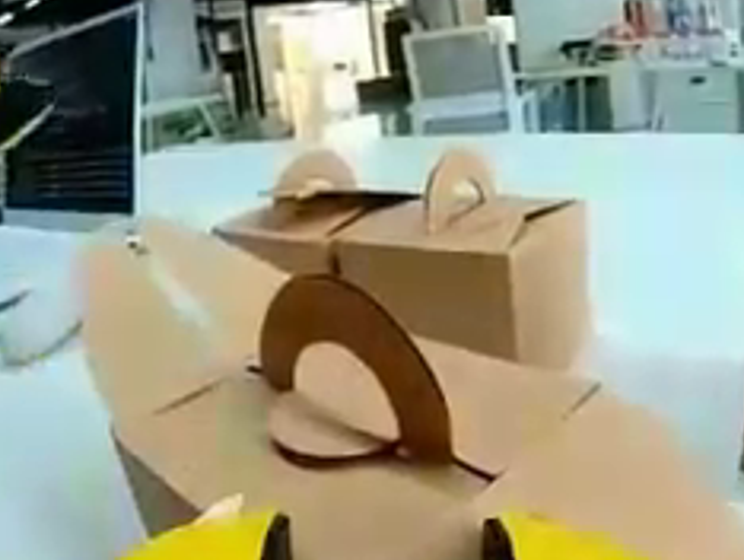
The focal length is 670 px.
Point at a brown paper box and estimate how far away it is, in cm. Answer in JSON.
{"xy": [472, 265], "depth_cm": 29.2}
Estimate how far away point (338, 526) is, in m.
0.125
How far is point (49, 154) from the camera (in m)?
0.770
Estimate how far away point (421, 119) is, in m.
2.906
